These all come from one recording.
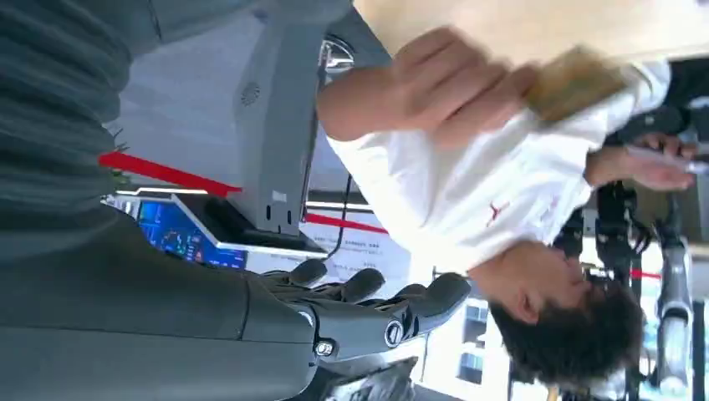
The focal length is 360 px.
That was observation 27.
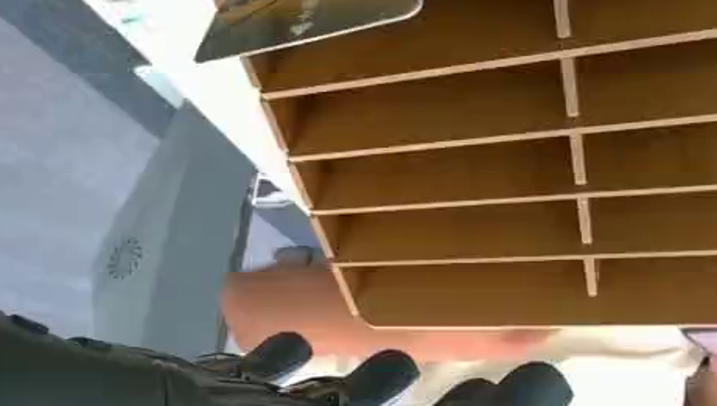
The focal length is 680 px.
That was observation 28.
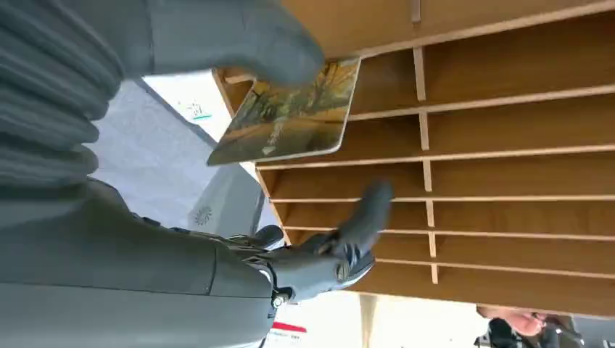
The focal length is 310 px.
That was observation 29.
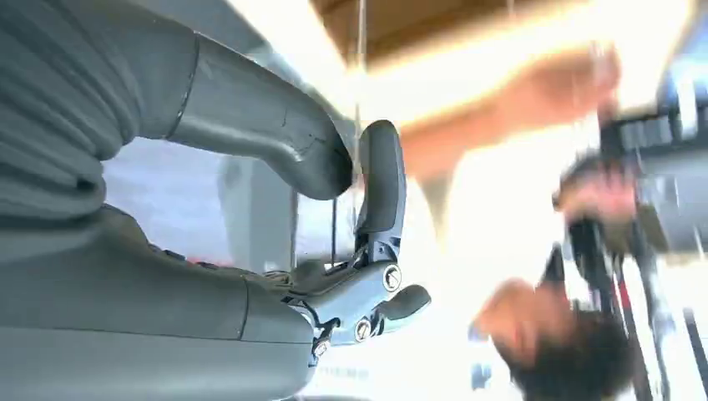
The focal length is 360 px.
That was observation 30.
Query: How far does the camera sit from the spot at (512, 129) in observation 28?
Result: 0.21 meters.
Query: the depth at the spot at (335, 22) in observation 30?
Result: 0.21 meters.
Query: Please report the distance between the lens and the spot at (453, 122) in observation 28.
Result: 0.22 meters.
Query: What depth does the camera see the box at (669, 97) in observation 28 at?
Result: 0.20 meters.
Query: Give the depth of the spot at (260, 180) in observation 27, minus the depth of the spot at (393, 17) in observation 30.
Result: 0.90 meters.
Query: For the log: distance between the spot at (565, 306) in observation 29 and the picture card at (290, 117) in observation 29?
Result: 0.19 meters.
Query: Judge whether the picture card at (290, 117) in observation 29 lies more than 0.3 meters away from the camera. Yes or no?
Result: No.
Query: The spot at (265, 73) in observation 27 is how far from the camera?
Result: 1.21 meters.
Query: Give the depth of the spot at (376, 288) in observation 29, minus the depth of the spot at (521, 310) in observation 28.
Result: -0.04 meters.
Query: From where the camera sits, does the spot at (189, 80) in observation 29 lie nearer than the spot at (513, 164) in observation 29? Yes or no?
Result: No.
